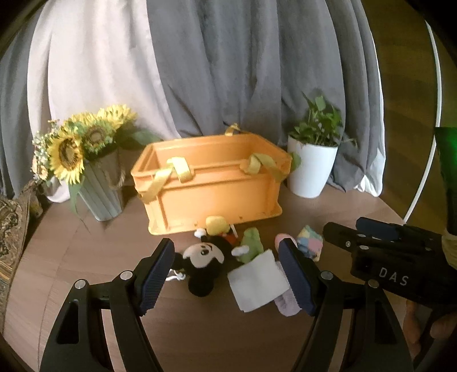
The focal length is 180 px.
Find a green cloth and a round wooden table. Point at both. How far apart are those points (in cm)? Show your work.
Green cloth: pixel (251, 246), depth ≈ 26.8 cm
Round wooden table: pixel (86, 257), depth ≈ 26.3 cm
Gap in the image plane ≈ 33.9 cm
Depth gap = 26.8 − 26.3 = 0.5 cm
Total distance = √(gap in the image plane² + depth gap²) = √(33.9² + 0.5²) = 33.9 cm
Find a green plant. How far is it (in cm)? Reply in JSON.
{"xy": [315, 125], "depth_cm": 36.8}
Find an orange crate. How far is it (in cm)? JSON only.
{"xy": [211, 180], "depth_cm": 29.1}
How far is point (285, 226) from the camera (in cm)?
35.9
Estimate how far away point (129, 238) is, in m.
0.324
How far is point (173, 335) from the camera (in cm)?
17.3
